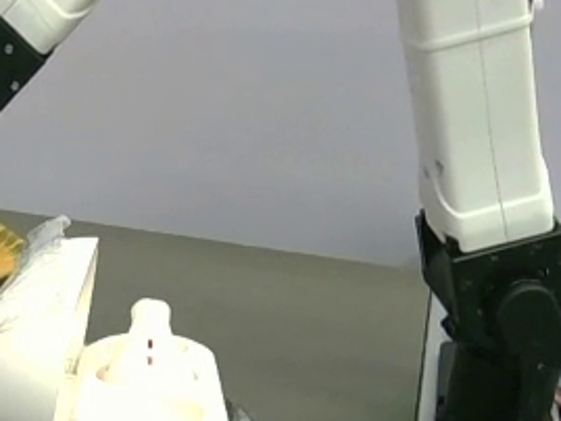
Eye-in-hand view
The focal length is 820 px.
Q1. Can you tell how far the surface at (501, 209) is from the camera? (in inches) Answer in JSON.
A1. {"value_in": 17.5}

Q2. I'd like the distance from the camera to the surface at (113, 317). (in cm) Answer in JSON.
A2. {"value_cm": 63.9}

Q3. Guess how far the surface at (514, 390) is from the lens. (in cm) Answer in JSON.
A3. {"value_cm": 48.5}

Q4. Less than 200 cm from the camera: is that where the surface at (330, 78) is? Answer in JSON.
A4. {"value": true}

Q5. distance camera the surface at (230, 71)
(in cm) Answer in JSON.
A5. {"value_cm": 81.2}

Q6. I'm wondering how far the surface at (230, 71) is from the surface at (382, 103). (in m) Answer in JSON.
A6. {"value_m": 0.146}

